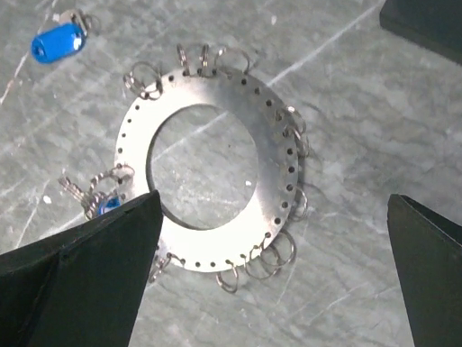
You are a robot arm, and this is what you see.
Under 60 centimetres from my fingertips to the blue key at (56, 43)? -> Yes
